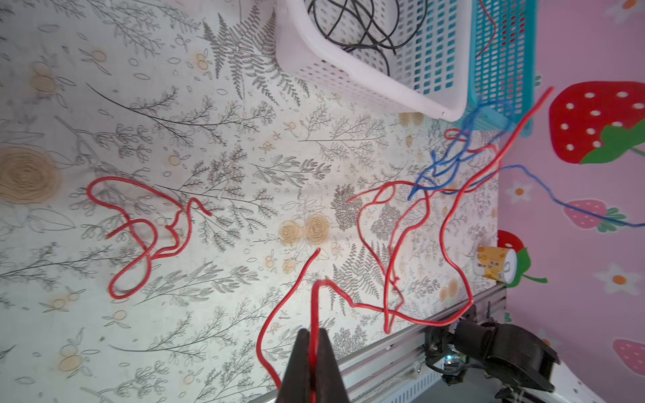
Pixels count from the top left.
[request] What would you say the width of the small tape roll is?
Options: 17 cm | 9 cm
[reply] 9 cm
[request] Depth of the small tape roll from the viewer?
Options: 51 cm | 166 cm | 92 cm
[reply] 51 cm
